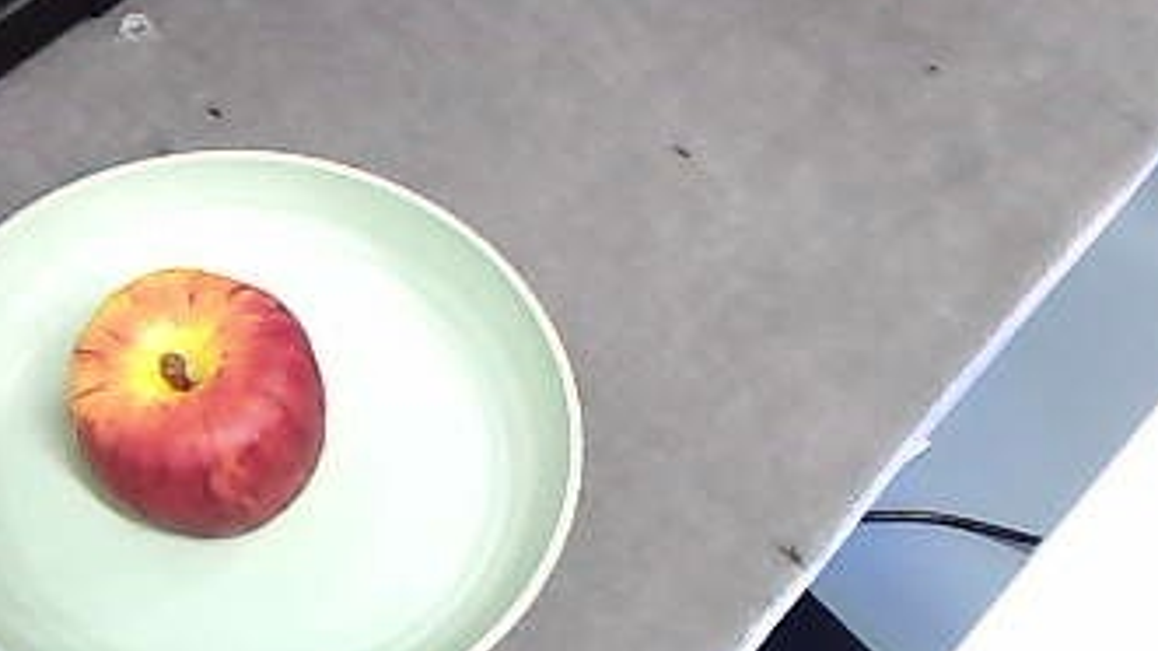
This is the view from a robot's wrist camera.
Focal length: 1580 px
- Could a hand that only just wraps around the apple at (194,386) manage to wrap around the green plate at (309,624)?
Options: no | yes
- no
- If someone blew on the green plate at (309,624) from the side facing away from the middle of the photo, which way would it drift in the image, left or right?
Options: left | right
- right
